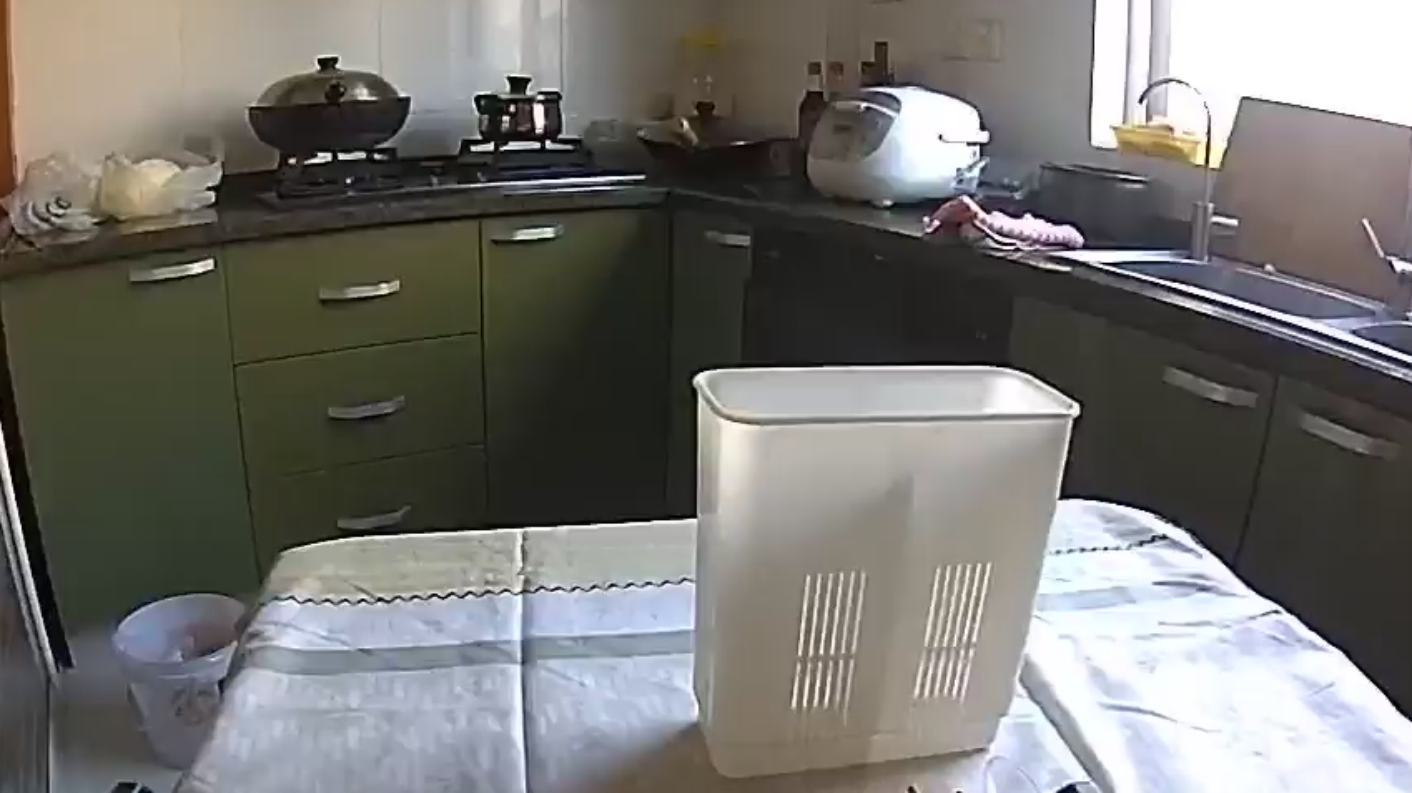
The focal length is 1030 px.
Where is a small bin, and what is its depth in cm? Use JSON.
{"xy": [873, 514], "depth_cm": 36.4}
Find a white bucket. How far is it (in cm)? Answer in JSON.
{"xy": [172, 650], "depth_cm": 159.5}
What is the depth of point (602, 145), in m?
2.300
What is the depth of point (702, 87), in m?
2.384
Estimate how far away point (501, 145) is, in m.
2.055
